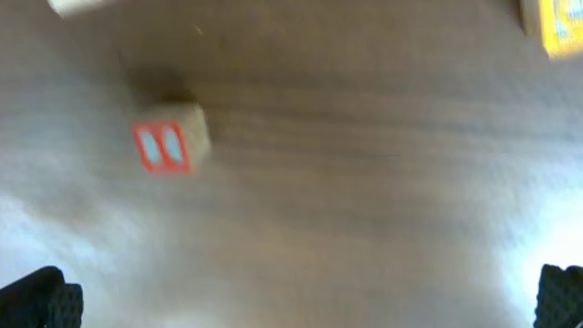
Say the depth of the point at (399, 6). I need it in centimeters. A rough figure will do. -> Approx. 21 centimeters
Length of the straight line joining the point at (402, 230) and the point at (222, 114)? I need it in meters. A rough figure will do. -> Approx. 0.13 meters
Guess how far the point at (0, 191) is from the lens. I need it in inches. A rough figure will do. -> Approx. 13 inches
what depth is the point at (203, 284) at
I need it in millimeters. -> Approx. 335 millimeters
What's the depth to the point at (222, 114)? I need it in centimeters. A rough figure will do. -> Approx. 26 centimeters
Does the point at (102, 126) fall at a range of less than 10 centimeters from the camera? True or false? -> False
